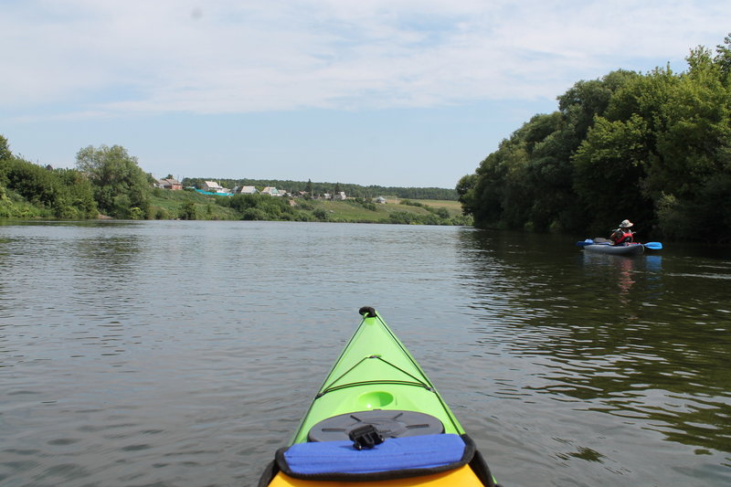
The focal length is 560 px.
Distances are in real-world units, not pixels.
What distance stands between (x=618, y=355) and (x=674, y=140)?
117 feet

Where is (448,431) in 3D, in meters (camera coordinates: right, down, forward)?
(0.61, 1.40, 4.19)

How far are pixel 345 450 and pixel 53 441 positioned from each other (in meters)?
3.54

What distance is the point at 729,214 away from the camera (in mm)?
34625

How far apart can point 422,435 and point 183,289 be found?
512 inches

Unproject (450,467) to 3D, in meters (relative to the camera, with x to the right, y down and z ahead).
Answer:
(0.53, 1.38, 3.49)

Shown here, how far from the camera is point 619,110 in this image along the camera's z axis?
46625mm

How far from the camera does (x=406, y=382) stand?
16.9 feet

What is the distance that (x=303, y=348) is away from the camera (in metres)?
9.25

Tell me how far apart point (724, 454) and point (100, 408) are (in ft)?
21.4

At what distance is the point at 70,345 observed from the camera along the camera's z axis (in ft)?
30.1

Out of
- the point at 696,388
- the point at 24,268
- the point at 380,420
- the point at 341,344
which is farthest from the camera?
the point at 24,268

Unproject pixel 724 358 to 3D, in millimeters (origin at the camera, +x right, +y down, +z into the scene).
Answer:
(5602, 1798, 8812)

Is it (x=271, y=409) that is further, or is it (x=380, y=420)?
(x=271, y=409)

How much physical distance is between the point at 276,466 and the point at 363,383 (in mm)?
1640

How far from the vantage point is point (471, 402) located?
6.76 metres

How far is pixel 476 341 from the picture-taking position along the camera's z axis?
998 cm

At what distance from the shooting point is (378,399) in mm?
4773

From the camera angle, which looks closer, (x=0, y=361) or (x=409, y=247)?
(x=0, y=361)

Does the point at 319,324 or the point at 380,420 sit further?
the point at 319,324

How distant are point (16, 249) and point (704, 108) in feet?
133

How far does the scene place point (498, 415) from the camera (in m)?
6.36

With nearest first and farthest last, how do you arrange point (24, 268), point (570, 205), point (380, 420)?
point (380, 420) < point (24, 268) < point (570, 205)
